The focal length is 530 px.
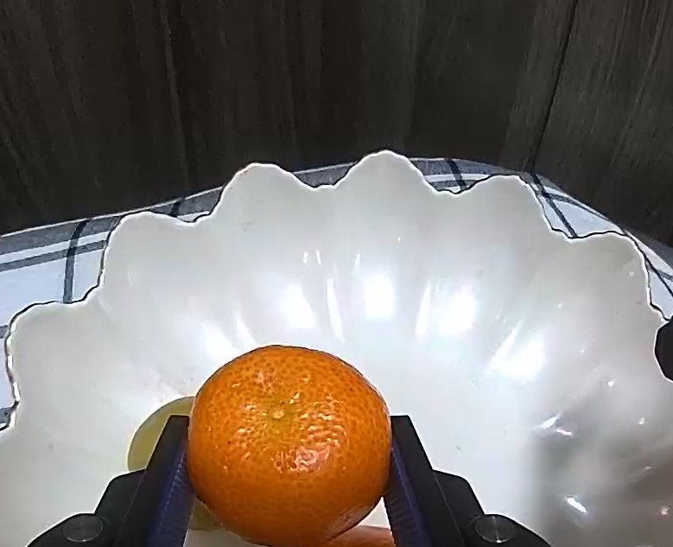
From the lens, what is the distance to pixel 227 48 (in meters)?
0.49

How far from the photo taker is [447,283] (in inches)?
9.95

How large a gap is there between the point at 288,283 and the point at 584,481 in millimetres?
162

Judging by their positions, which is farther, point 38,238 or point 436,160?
point 436,160

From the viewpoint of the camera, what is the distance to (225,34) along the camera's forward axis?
480 millimetres

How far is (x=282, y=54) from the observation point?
468mm

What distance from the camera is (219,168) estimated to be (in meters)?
0.60

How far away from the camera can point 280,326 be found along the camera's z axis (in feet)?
0.79

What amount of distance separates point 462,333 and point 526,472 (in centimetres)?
7.4

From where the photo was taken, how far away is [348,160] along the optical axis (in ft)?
1.70

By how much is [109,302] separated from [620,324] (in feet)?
0.72

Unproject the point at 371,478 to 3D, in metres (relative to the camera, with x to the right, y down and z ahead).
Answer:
(0.007, 0.040, 0.100)

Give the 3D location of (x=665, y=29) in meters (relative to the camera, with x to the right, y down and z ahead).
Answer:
(0.242, -0.176, 0.301)

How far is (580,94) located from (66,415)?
15.76 inches

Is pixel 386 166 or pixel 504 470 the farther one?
pixel 386 166

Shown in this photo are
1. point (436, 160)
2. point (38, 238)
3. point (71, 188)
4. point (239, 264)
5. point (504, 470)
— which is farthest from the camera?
point (71, 188)

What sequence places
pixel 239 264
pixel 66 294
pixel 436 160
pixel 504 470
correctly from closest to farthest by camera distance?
pixel 504 470
pixel 239 264
pixel 66 294
pixel 436 160

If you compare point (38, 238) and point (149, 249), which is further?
point (38, 238)

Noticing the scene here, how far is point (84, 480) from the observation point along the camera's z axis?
0.17 metres

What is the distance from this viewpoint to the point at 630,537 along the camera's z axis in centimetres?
17.2

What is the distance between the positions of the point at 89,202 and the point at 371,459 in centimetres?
48.7

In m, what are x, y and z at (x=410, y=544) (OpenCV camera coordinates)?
(0.014, 0.049, 0.087)

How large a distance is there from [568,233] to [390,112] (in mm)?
210
